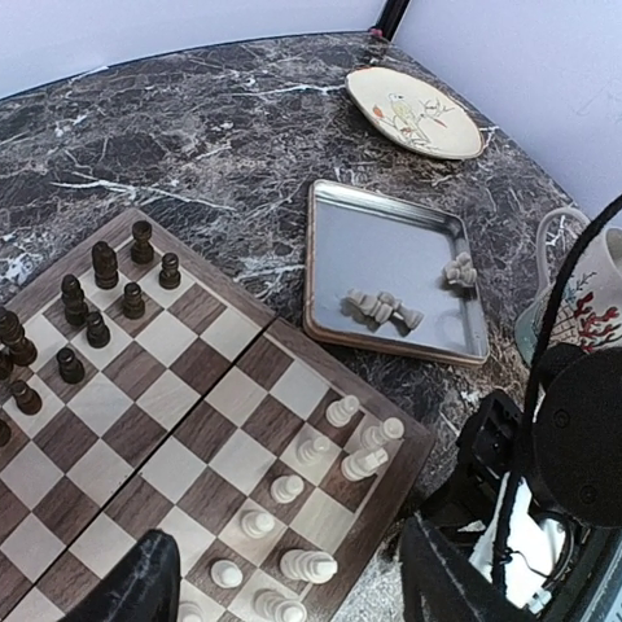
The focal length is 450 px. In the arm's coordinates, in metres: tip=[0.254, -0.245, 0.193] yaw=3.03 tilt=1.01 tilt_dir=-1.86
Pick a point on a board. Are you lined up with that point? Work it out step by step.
Board: at (183, 420)
Where the gripper would land if lowered straight down: (212, 556)
Offset right in the image ≈ -0.021 m
Offset up in the image ≈ 0.080 m
Image right, in the arm's axes = (cos(yaw), sin(yaw)) = (cos(3.03), sin(3.03)) = (-0.994, 0.111)
Image up, in the arm's axes = (-sin(yaw), cos(yaw)) = (-0.111, -0.994)
Move = offset right * image right + offset up * image up = -0.021 * (-0.994, 0.111) + 0.080 * (-0.111, -0.994) = (0.012, -0.082) m
New position = tip + move = (0.254, -0.245) + (0.012, -0.082) = (0.266, -0.327) m
Length of the move = sqrt(0.012^2 + (-0.082)^2) = 0.083 m
Lined up (within 0.02 m)? 0.083 >= 0.02, so no
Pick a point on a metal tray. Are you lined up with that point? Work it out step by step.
Metal tray: at (373, 242)
Where the gripper would land if lowered straight down: (212, 556)
Offset right in the image ≈ 0.136 m
Offset up in the image ≈ 0.269 m
Image right, in the arm's axes = (cos(yaw), sin(yaw)) = (cos(3.03), sin(3.03)) = (-0.994, 0.111)
Image up, in the arm's axes = (-sin(yaw), cos(yaw)) = (-0.111, -0.994)
Move = offset right * image right + offset up * image up = 0.136 * (-0.994, 0.111) + 0.269 * (-0.111, -0.994) = (-0.165, -0.252) m
New position = tip + move = (0.254, -0.245) + (-0.165, -0.252) = (0.089, -0.497) m
Length of the move = sqrt((-0.165)^2 + (-0.252)^2) = 0.301 m
Lined up (within 0.02 m)? 0.301 >= 0.02, so no
